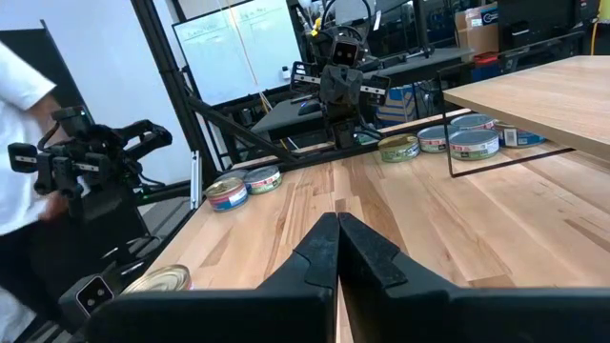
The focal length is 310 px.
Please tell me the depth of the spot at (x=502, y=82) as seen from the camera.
41.0 centimeters
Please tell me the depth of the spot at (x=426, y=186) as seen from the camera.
51.5 centimeters
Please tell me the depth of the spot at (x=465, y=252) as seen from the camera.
34.7 centimeters
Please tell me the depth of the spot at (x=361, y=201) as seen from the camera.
52.5 centimeters
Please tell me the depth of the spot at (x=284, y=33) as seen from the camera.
152.9 centimeters
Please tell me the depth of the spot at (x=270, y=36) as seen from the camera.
154.0 centimeters
